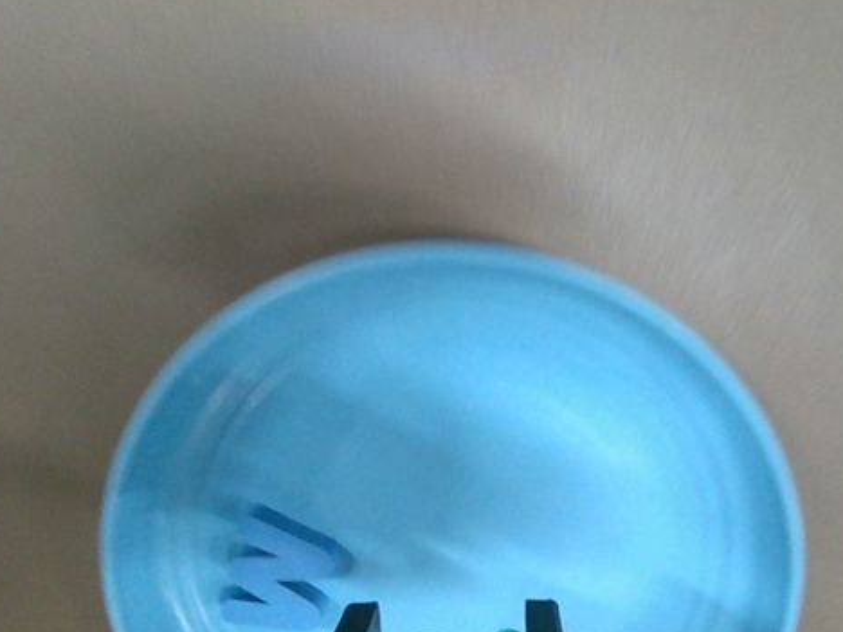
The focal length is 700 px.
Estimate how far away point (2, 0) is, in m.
0.177
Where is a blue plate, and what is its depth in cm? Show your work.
Position in the image: (463, 429)
Opposite edges: (108, 487), (787, 471)
Span in the image = √((787 − 108)² + (487 − 471)²) = 679 px
Physical span ≈ 18.2 cm
Distance from the camera = focal length × physical span / span in the image = 700 × 18.2 / 679 = 18.8 cm
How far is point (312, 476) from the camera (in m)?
0.209
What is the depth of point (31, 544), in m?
0.219
